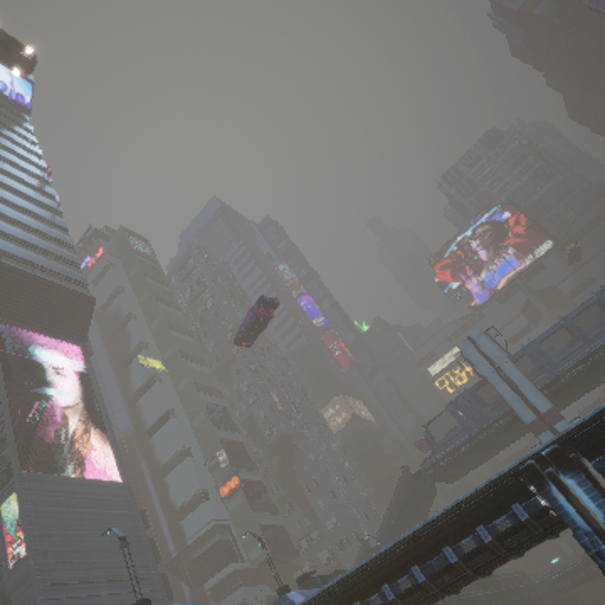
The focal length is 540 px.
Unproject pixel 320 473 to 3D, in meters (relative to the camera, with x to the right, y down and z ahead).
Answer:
(2.12, 23.86, 73.17)

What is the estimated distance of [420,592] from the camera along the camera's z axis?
18.5 meters

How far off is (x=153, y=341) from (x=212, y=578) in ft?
113

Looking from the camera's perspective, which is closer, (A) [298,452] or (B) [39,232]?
(B) [39,232]

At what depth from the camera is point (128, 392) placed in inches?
2756

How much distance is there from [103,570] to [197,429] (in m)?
35.1

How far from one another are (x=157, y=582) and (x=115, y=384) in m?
43.9

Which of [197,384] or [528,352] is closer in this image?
[528,352]

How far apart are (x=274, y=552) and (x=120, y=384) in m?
32.2

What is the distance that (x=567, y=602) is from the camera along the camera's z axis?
5921 centimetres

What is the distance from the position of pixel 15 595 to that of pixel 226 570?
29.4 meters

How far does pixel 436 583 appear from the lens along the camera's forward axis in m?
18.4

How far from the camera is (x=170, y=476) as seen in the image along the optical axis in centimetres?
6071

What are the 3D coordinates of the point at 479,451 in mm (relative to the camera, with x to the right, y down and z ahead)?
(13584, 12028, 43982)

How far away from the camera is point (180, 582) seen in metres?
54.7

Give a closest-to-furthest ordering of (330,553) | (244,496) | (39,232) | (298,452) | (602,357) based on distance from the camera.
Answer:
(602,357) → (39,232) → (244,496) → (330,553) → (298,452)

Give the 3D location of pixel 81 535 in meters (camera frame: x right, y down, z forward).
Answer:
(-13.89, 14.65, 30.46)

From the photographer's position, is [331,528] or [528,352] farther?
[331,528]

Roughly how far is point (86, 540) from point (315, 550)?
4578 centimetres

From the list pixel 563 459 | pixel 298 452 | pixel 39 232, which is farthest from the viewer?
pixel 298 452

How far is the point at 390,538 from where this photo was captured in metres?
44.2

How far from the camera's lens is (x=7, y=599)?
26.7 metres

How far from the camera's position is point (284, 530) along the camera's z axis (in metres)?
59.7
